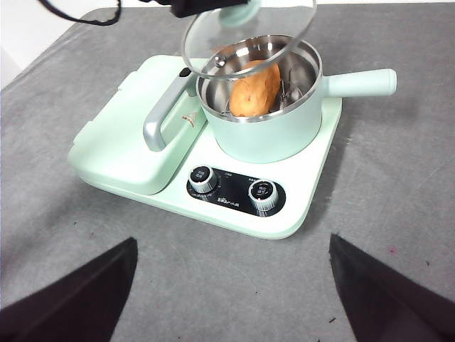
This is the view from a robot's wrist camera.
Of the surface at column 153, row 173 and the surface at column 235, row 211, the surface at column 153, row 173 is higher.
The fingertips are 26.9 cm off the table.
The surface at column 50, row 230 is 0.0 cm above the table.
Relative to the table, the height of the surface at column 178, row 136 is 8.4 cm.
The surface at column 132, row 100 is 8.8 cm above the table.
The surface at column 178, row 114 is 9.9 cm above the table.
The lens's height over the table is 38.3 cm.
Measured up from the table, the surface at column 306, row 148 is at 5.5 cm.
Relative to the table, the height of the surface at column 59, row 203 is 0.0 cm.
